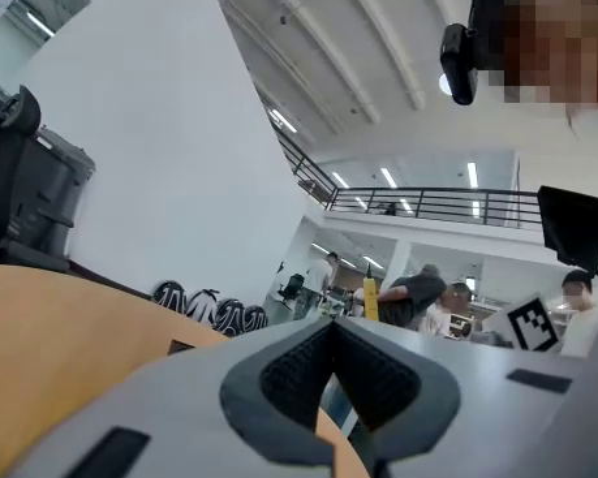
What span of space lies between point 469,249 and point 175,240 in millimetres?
4328

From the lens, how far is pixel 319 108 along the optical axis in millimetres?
5732

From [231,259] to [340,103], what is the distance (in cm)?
592.9

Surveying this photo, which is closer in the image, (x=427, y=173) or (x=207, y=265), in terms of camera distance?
(x=207, y=265)

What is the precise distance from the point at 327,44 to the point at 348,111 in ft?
7.454

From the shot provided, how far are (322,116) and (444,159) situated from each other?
14.598 feet

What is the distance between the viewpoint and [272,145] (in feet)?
8.485

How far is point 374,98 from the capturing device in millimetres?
4702

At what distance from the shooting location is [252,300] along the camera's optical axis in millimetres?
2729

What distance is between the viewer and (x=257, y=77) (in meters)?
5.775

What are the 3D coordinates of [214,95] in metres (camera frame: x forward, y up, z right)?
(1.985, 1.691, -1.088)

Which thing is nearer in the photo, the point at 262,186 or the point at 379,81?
the point at 262,186

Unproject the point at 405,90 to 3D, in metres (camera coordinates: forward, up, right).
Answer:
(3.932, 4.022, 2.779)

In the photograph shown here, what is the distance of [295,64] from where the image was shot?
4750mm

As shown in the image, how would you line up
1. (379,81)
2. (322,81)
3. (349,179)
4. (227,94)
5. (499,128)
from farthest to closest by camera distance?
(349,179) > (322,81) > (379,81) > (499,128) > (227,94)

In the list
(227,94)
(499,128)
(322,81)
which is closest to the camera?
(227,94)

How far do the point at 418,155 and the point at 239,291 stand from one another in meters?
5.228

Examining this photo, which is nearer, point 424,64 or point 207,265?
point 207,265

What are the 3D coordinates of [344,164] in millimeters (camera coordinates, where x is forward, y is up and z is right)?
(7137, 2890, 1728)

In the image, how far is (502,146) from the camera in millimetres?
2643

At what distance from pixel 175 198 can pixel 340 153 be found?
5792 mm

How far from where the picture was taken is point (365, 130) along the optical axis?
5699 mm

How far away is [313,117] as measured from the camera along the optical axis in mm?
6543
